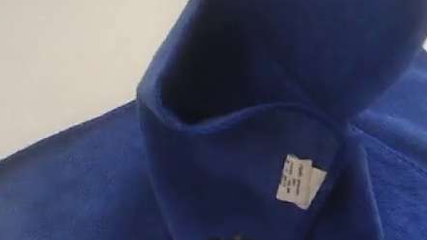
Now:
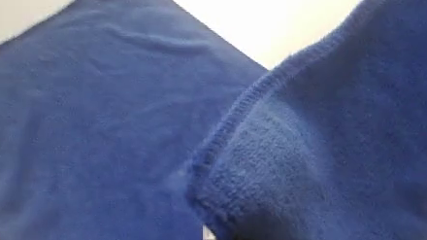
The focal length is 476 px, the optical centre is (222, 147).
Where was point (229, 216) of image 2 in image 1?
moved
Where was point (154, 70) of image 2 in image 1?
[387, 186]
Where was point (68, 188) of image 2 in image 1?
out of view
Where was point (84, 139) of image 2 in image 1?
out of view
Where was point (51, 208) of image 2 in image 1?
out of view
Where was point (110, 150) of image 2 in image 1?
out of view
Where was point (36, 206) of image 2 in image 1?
out of view
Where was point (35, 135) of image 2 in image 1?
out of view
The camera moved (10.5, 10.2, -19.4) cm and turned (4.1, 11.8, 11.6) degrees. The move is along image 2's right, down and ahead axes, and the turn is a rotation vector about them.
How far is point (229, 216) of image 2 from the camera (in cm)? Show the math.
In image 1: it moved, so can't triangulate
Depth by eye: about 12.0 cm
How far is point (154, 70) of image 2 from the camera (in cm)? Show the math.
In image 1: (387, 186)
Lens distortion: small
With the camera's turn undone = (387, 186) rotated by (-4.1, -11.8, -11.6) degrees = (292, 195)
Disparity in x = 292 - 154 = 138 px
Pixels from centre = 292 - 222 = 70 px
Depth = (focal length * move right - pixels from centre * move ahead) / disparity = (476 * 10.5 - 70 * (-19.4)) / 138 = (4998 - (-1358)) / 138 = 6356 / 138 = 46.1 cm
